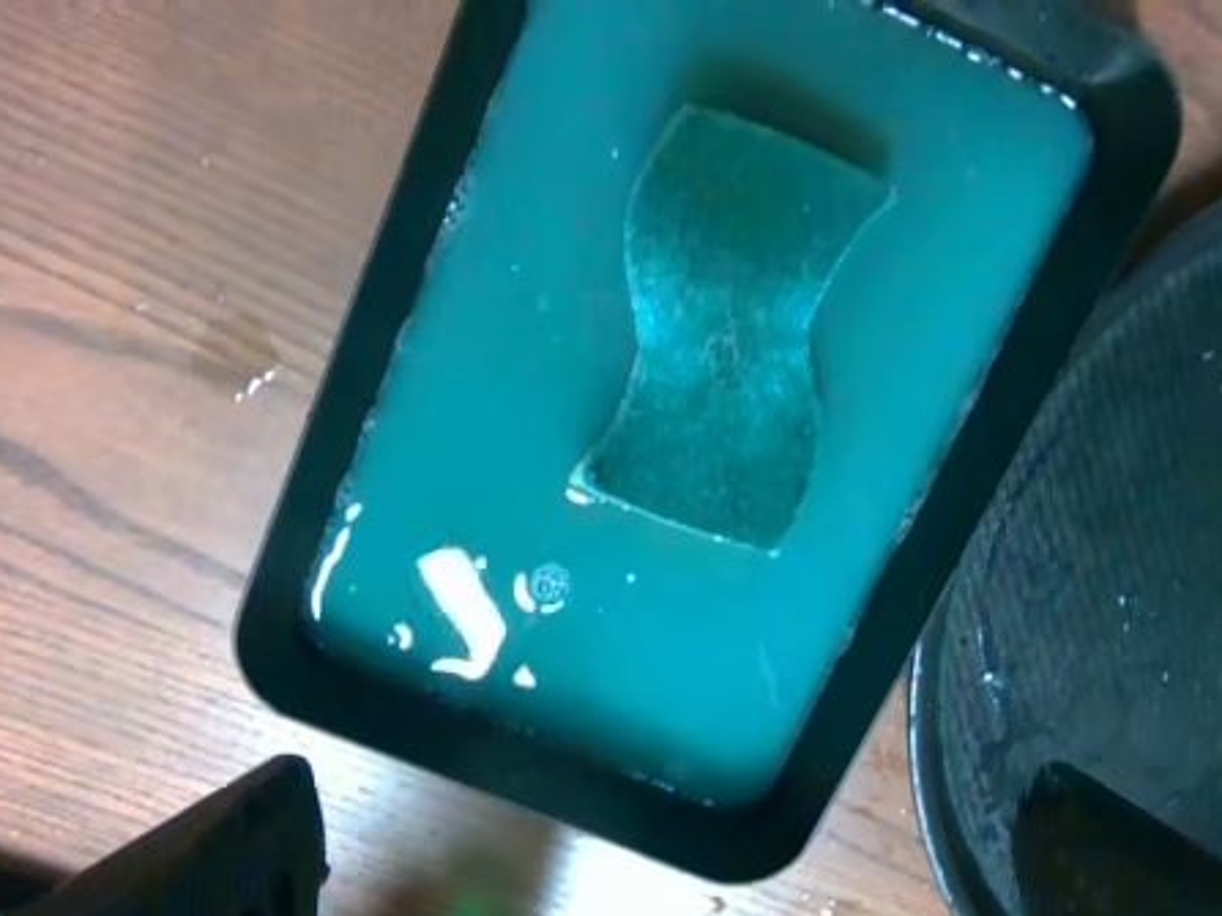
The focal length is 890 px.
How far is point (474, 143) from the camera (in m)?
0.26
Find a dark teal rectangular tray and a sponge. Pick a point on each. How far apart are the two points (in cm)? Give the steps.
Dark teal rectangular tray: pixel (422, 441), depth ≈ 28.4 cm
Sponge: pixel (734, 329), depth ≈ 25.4 cm
Difference in the image plane ≈ 10.2 cm
Depth difference = 28.4 − 25.4 = 3.0 cm
Total distance = √(difference in the image plane² + depth difference²) = √(10.2² + 3.0²) = 10.6 cm
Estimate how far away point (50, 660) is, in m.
0.30
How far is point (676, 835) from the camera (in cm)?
29.3
